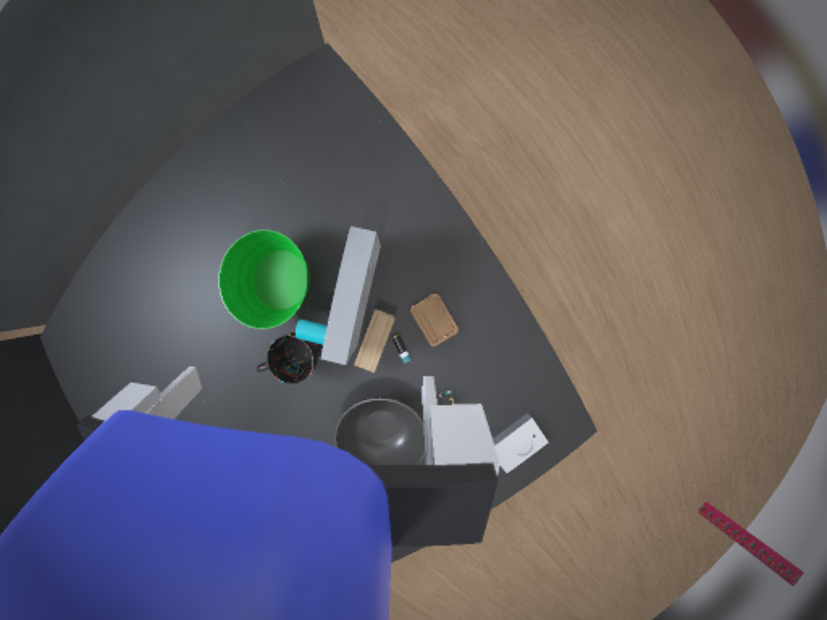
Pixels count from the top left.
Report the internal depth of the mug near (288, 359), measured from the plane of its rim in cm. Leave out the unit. 7.1
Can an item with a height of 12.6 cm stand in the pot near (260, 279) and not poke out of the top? No
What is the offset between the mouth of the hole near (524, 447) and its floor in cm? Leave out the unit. 0.6
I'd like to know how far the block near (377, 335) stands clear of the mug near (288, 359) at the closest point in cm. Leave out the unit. 6.1
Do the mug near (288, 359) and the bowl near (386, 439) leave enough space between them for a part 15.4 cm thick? No
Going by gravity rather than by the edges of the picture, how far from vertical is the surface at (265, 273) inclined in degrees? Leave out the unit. 89
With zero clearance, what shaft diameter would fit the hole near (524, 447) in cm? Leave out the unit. 3.6
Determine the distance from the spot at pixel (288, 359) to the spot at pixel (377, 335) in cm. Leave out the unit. 17.5
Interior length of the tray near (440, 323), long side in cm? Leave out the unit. 6.8
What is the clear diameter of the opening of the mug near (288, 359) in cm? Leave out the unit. 7.6
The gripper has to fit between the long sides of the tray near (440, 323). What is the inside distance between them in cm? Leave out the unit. 4.5
